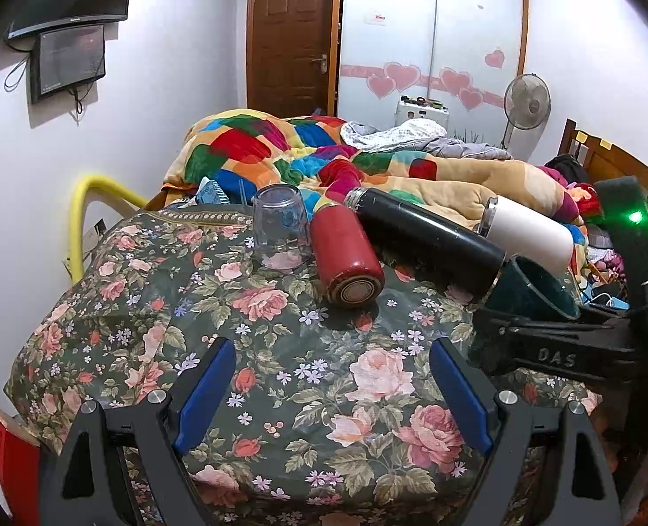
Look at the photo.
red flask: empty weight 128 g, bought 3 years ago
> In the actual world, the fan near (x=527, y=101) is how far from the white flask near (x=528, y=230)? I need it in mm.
1665
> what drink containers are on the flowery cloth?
a clear glass, three flasks and a dark green cup
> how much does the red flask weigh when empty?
128 g
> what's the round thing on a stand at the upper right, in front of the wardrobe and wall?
a fan
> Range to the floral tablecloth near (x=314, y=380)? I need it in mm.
213
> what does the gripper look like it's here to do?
pick up or sort drinkware
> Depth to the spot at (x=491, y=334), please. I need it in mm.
154
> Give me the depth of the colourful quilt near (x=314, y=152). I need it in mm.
849
